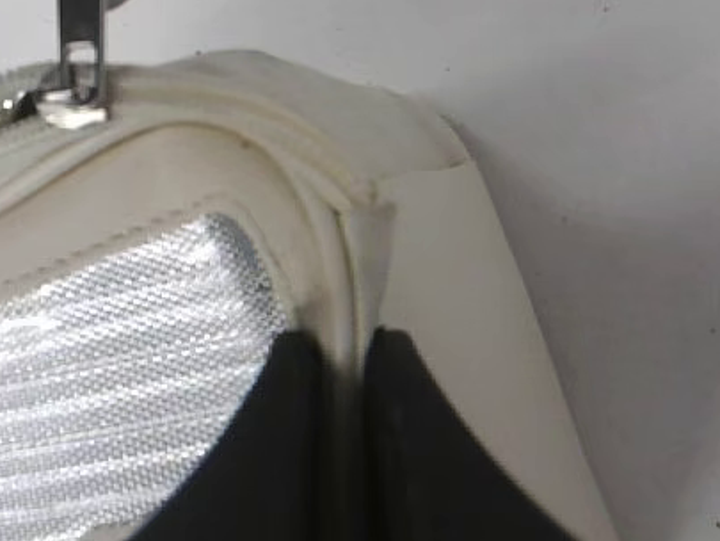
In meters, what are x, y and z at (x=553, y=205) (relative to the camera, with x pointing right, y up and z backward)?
(0.056, 0.019, -0.250)

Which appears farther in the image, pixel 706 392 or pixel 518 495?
pixel 706 392

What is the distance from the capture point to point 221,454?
88 millimetres

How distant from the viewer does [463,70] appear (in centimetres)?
25.1

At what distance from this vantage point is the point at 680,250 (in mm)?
243

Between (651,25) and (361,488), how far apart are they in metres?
0.176

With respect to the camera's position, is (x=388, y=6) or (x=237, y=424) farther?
(x=388, y=6)

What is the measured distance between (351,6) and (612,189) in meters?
0.093

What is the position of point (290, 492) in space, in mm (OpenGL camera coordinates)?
(-6, -20, -82)

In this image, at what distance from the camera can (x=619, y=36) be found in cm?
23.7

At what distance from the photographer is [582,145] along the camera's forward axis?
0.804ft

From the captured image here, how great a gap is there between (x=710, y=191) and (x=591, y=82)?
0.044 metres

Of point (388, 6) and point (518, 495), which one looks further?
point (388, 6)

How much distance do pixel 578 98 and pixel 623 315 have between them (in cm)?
6.3

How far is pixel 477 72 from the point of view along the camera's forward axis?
250 millimetres

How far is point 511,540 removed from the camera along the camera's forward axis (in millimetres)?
74

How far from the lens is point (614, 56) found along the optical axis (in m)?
0.238

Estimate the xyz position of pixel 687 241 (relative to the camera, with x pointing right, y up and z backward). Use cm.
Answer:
(9.0, 0.8, -24.2)

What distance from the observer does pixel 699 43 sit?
0.760 ft

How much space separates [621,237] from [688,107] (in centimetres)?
4.0
